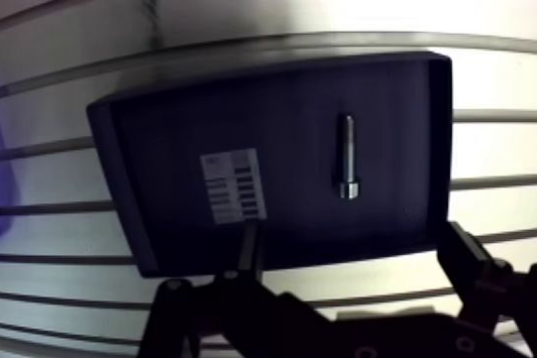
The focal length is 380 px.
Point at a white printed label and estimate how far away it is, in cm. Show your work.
Pixel: (235, 185)
Edge pixels: (207, 191), (261, 183)
Apparent span = sqrt((261 - 207)^2 + (191 - 183)^2) = 55 px
Real span: about 3.6 cm
Depth = focal length * real span / apparent span = 380 * 3.6 / 55 = 24.9 cm
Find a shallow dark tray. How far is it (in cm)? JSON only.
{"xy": [263, 83], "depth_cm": 21.6}
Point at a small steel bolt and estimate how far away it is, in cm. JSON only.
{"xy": [346, 157], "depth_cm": 22.6}
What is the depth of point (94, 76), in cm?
21.9
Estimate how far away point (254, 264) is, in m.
0.137
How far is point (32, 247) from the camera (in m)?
0.280
